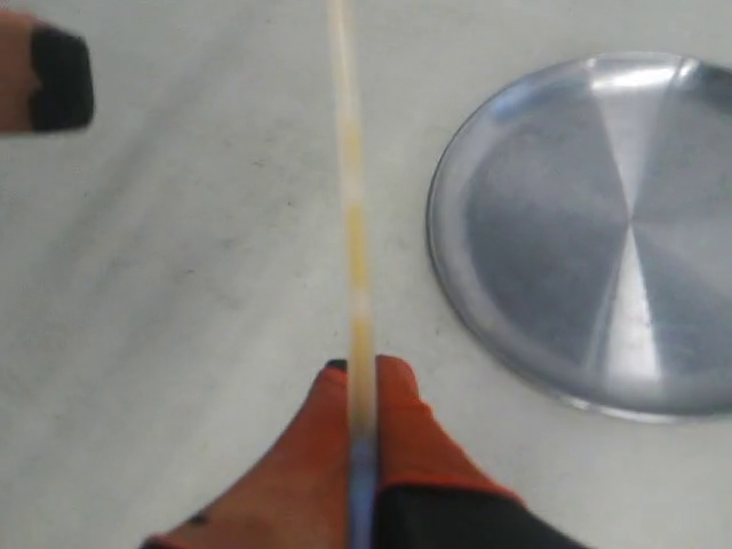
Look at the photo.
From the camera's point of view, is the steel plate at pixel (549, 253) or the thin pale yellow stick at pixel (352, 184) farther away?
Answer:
thin pale yellow stick
